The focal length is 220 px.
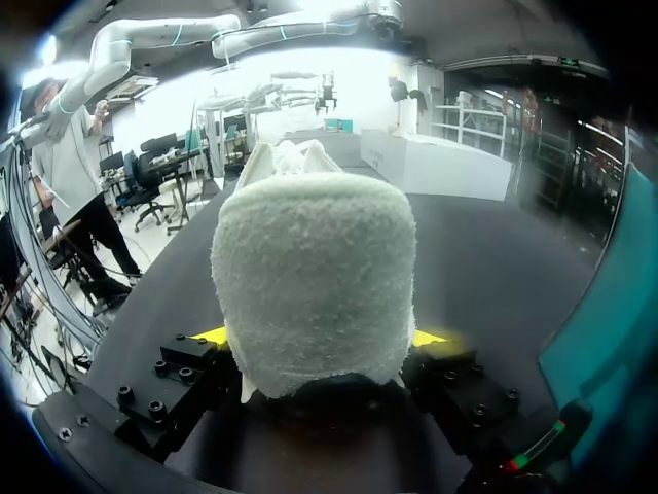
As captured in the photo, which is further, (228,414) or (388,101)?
(388,101)

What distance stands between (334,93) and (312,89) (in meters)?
0.743

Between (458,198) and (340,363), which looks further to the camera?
(458,198)

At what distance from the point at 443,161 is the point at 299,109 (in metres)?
3.864

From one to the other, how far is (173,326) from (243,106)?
200.9cm

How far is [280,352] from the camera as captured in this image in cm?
6.2

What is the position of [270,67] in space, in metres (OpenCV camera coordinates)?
(-0.356, -1.272, 1.085)

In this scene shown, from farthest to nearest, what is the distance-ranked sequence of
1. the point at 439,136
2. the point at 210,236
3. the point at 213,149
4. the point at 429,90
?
the point at 439,136 → the point at 429,90 → the point at 213,149 → the point at 210,236

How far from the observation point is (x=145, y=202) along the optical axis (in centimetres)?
204.1

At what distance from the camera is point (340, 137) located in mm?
1471

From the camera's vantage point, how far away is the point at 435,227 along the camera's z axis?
25.8 cm

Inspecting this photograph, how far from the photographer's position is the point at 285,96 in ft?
7.078

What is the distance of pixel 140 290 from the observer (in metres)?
0.171

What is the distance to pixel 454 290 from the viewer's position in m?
0.163

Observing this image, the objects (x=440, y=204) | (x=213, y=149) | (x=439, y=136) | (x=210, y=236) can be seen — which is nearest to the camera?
(x=210, y=236)

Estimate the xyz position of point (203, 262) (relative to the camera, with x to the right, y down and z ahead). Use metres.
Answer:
(-0.129, 0.014, 0.211)

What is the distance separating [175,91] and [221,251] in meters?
4.791

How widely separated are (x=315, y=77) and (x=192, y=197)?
61.33 inches

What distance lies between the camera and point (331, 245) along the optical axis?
0.174ft

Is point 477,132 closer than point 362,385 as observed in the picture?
No

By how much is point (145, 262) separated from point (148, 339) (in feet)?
6.505

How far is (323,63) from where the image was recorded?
1204mm

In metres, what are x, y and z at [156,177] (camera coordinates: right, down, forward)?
(-2.090, -0.917, 2.051)
